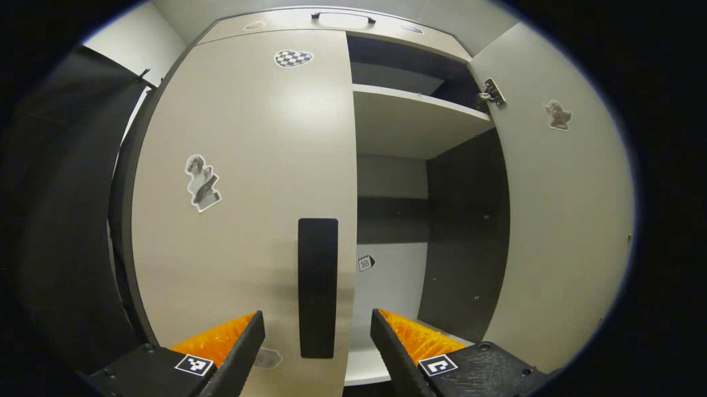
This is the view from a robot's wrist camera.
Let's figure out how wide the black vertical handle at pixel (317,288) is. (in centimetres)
Around 2.9 cm across.
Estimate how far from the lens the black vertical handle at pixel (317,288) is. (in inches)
About 6.1 in from the camera.
